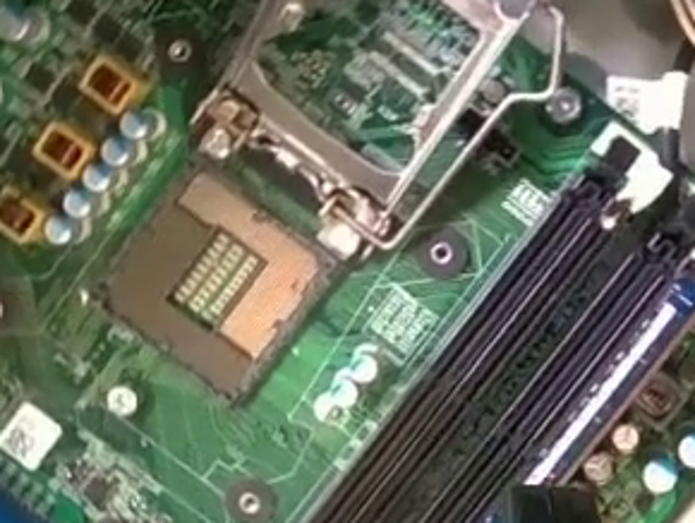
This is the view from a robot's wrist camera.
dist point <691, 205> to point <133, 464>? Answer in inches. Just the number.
5.6
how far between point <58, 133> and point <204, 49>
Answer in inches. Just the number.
1.5
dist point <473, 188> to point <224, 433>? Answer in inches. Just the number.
3.2
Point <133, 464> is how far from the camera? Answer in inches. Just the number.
9.2
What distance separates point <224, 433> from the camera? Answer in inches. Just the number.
9.0
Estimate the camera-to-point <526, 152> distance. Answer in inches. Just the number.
8.3
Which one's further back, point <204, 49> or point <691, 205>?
point <204, 49>
